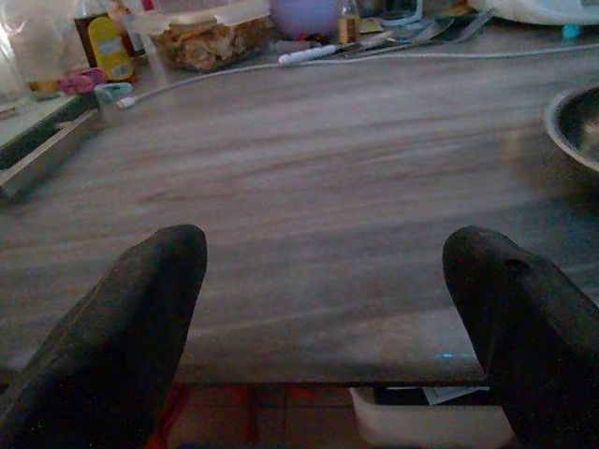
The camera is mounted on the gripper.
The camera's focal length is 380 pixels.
Question: Where along the depth axis is the point at column 435, row 132, counting from the camera?
Answer: Somewhere near 26.7 centimetres.

Question: is the point at column 570, row 258 nearer to camera compared to the point at column 27, row 41
Reply YES or NO.
Answer: YES

Question: does the point at column 98, row 25 sit further than 18 centimetres away from the lens
Reply YES or NO.
Answer: YES

Question: What's the z-distance of the point at column 144, row 328 from the camera?
Answer: It's 6.7 centimetres away.

Question: How far off is the point at column 204, row 352 from whoever took this picture?
Answer: The depth is 14.8 centimetres.

Question: More than 80 centimetres between the camera and the point at column 182, row 28? Reply YES or NO.
Answer: NO

